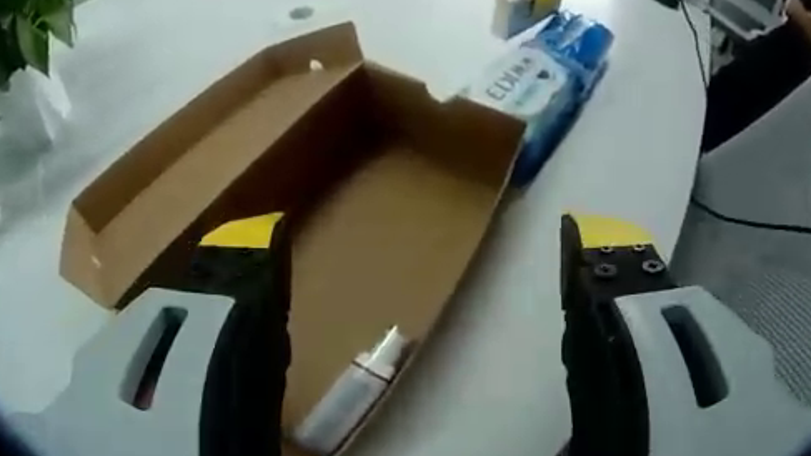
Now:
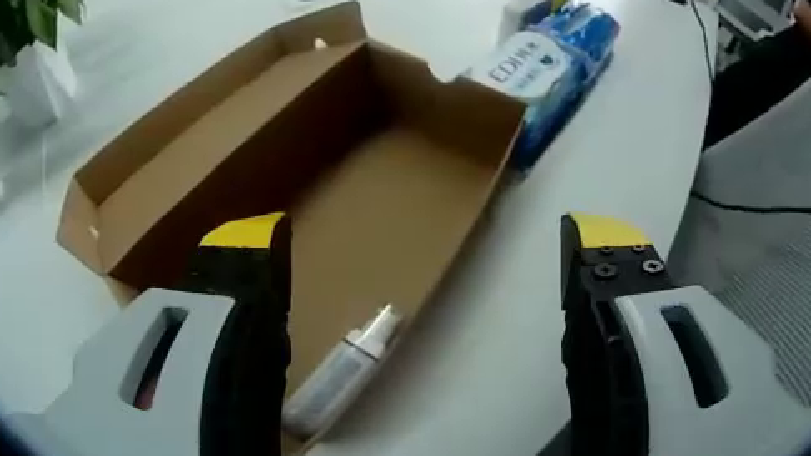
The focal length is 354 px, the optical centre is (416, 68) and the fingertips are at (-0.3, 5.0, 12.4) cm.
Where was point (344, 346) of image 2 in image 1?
[353, 368]
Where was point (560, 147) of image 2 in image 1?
[559, 160]
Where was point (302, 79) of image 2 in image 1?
[299, 102]
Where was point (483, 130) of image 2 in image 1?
[484, 150]
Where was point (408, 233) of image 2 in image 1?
[413, 255]
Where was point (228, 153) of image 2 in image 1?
[228, 182]
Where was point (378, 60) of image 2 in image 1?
[376, 82]
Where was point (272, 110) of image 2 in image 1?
[271, 135]
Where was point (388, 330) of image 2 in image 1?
[397, 351]
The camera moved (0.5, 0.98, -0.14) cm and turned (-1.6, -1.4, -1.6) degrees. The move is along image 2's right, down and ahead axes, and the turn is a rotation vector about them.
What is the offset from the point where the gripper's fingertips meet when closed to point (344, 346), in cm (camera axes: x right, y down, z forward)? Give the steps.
In image 1: (353, 368)
Lens distortion: too large to triangulate
Depth by eye ≈ 16.7 cm
Right of the camera ≈ -4.5 cm
Down from the camera ≈ 17.4 cm
Offset = (right, down, depth) - fingertips = (-4.5, 17.4, 16.7) - (-0.3, 5.0, 12.4) = (-4.2, 12.4, 4.3) cm
Between the fingers? no
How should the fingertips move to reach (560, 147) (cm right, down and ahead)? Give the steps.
In image 1: (559, 160)
Lens distortion: small
With the camera's turn undone = (559, 160) rotated by (1.6, 1.4, 1.6) degrees = (566, 154)
Shift in y = 154 - 147 = 7 px, too small to triangulate
Depth by eye ≈ 33.4 cm
Right of the camera ≈ 14.8 cm
Down from the camera ≈ 8.1 cm
Offset = (right, down, depth) - fingertips = (14.8, 8.1, 33.4) - (-0.3, 5.0, 12.4) = (15.1, 3.1, 21.0) cm
Between the fingers? no
